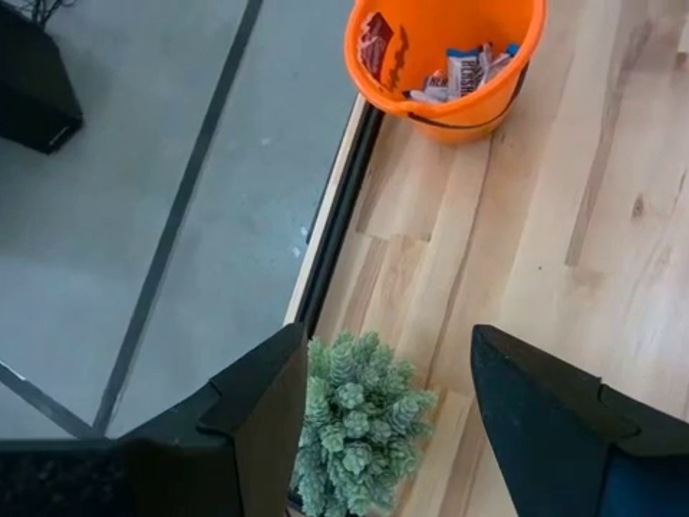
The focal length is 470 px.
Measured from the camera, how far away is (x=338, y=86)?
1.595m

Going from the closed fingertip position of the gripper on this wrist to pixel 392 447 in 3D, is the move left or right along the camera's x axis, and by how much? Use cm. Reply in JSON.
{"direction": "right", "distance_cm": 2.7}

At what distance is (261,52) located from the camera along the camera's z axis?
1.769 meters

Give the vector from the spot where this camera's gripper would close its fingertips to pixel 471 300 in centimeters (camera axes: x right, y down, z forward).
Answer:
(11.7, 2.2, 35.8)

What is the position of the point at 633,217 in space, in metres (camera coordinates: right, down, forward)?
(0.266, -0.038, 0.422)

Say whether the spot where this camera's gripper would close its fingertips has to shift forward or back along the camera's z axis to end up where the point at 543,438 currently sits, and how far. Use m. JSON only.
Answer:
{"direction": "back", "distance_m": 0.035}

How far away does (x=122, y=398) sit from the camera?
172.9cm

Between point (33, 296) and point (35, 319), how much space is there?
0.105 metres

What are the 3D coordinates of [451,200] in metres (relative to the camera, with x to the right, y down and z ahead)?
(0.114, -0.062, 0.494)

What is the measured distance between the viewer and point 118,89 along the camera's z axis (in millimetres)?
2065

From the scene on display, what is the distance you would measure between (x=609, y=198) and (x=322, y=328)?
1.048 ft

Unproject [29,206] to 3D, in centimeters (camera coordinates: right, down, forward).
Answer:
(-147.5, -24.5, 217.4)

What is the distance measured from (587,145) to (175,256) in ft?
5.144

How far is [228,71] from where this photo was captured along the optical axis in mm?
1817

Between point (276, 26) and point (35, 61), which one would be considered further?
point (35, 61)

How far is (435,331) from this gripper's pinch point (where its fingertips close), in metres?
0.379

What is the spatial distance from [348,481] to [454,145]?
1.146 ft

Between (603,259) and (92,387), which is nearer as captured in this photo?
(603,259)

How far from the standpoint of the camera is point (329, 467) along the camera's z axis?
361 millimetres

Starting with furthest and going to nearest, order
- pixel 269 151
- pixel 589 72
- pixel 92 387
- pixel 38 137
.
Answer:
1. pixel 38 137
2. pixel 92 387
3. pixel 269 151
4. pixel 589 72

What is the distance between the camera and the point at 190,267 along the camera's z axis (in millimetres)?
1709

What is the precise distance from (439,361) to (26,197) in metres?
2.380

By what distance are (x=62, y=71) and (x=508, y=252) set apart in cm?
244.9

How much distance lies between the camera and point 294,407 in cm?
8.9

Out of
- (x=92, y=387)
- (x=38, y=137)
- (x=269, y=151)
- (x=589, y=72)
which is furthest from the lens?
(x=38, y=137)

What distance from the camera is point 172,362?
166.1cm

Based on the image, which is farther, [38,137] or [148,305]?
[38,137]
